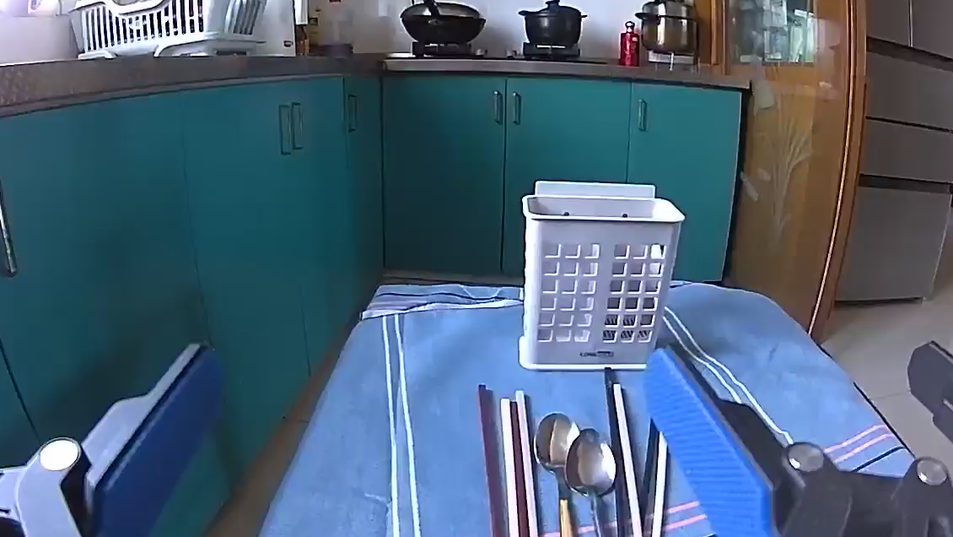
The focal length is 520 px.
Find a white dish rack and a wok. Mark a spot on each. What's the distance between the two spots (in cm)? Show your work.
White dish rack: at (178, 12), depth ≈ 86.9 cm
Wok: at (443, 21), depth ≈ 180.6 cm
Difference across the image ≈ 59.8 cm
Depth difference = 180.6 - 86.9 = 93.7 cm
Distance = √(difference across the image² + depth difference²) = √(59.8² + 93.7²) = 111.2 cm
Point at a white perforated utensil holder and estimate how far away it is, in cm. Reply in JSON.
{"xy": [600, 291], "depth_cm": 45.4}
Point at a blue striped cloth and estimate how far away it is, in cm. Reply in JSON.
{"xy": [347, 496], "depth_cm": 32.0}
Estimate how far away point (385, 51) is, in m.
2.210
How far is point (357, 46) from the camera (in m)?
2.222
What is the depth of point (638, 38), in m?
2.003
